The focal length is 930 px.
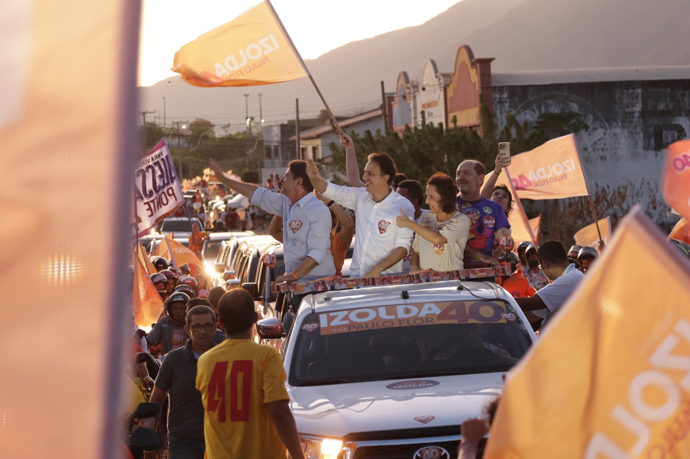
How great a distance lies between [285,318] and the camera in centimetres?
725

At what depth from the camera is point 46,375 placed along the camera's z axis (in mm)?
1733

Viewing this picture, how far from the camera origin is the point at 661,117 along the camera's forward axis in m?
35.2

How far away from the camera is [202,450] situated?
18.5 ft

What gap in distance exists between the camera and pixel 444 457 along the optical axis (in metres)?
4.65

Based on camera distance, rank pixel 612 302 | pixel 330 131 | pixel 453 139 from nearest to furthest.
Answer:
pixel 612 302, pixel 453 139, pixel 330 131

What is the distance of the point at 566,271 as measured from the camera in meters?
6.85

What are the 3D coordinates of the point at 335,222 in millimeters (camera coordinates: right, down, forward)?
(-88, -69, 8898)

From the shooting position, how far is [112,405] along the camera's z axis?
1721mm

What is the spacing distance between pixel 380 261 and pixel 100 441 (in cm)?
530

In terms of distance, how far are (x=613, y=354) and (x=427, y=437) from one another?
2.68 meters

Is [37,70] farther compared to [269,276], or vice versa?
[269,276]

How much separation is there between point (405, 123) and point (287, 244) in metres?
35.7

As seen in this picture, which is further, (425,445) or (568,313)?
(425,445)

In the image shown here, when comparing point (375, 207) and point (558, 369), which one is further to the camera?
point (375, 207)

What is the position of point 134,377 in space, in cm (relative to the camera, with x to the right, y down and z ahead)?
(-155, 109, 684)

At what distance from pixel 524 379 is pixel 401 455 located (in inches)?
105

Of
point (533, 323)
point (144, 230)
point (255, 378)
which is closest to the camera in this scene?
point (255, 378)

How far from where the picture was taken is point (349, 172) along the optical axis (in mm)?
7738

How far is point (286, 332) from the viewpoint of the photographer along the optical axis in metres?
7.20

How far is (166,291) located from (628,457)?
1013cm

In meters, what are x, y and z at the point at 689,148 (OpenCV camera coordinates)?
(2.85, -0.68, 7.66)

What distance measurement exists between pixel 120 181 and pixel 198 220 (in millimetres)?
34443
